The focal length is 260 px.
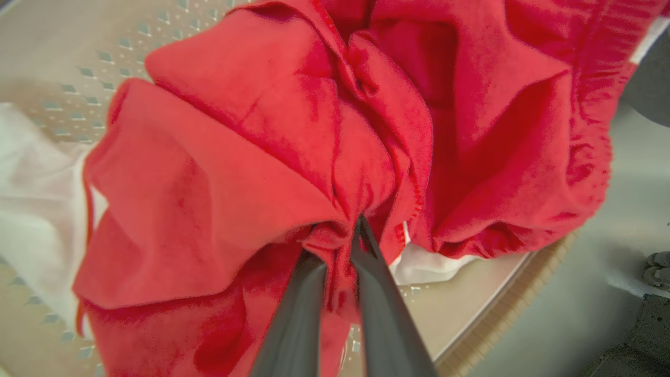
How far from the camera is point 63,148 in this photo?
6.09 inches

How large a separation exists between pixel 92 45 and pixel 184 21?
0.052 metres

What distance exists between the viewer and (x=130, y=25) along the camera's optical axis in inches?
5.24

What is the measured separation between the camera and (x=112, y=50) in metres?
0.136

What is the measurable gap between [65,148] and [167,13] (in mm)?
108

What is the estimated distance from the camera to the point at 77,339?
0.434 ft

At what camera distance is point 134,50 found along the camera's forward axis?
144 mm

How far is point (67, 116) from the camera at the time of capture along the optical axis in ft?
0.471

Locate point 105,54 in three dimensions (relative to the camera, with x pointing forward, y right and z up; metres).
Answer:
(0.135, -0.128, 0.081)

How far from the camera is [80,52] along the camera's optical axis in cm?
12.5

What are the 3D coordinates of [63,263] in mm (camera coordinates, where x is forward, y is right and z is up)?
(150, -169, -39)

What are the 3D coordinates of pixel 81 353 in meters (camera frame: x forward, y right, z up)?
(0.130, -0.139, -0.084)

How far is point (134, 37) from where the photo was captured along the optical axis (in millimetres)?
139

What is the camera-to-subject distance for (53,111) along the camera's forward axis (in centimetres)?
13.6
